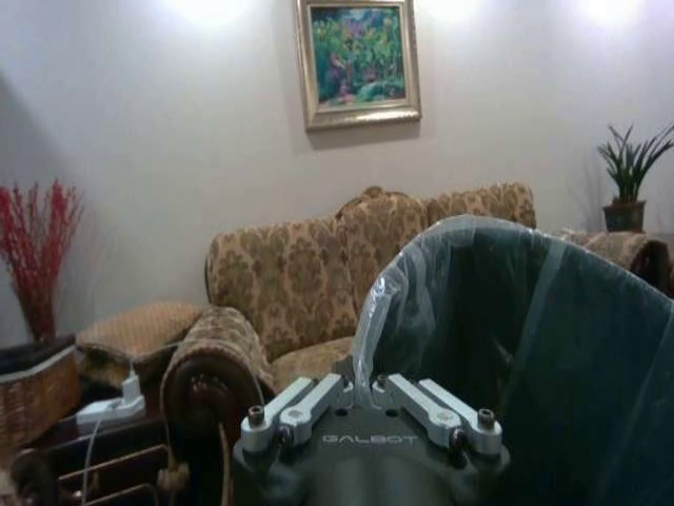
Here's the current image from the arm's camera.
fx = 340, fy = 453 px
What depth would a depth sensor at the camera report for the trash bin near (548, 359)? 0.29 m
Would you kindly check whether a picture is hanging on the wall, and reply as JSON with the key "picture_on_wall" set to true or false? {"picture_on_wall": true}
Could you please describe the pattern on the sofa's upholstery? Dark damask-like motifs on tan
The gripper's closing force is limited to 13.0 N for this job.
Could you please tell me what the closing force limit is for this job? The closing force limit is 13.0 N.
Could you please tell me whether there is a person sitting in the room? No, nobody is sitting in the room.
